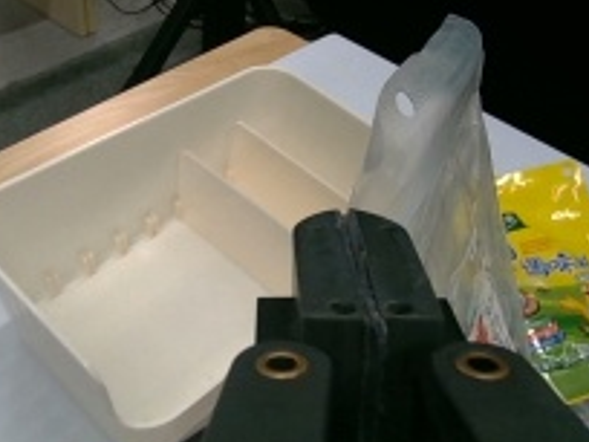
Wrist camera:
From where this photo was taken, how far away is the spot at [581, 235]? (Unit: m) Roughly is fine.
It's about 0.47 m away.
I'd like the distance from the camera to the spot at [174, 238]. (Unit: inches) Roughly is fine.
About 17 in from the camera.
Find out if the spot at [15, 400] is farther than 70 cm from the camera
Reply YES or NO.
NO
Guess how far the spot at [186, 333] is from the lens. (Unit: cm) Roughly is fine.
The depth is 37 cm.
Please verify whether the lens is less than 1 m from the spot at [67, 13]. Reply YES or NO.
NO
